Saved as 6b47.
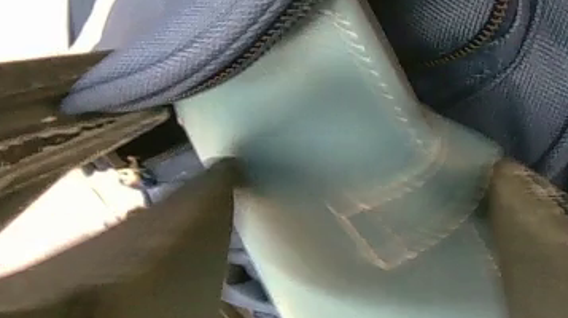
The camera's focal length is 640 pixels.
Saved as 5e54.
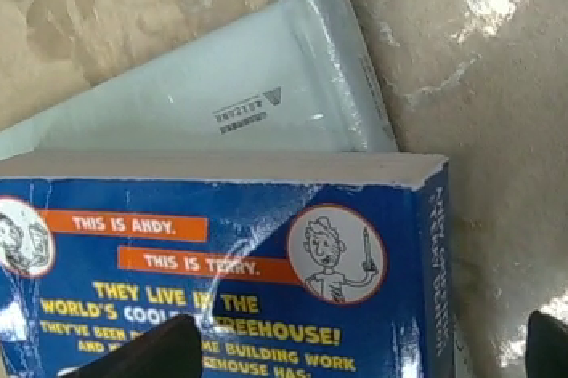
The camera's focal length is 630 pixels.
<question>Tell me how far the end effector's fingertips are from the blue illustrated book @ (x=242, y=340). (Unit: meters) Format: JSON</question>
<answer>{"value_m": 0.030}</answer>
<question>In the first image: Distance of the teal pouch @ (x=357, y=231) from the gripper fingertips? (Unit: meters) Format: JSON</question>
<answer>{"value_m": 0.017}</answer>
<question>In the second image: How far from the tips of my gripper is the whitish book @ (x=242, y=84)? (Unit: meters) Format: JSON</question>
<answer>{"value_m": 0.068}</answer>
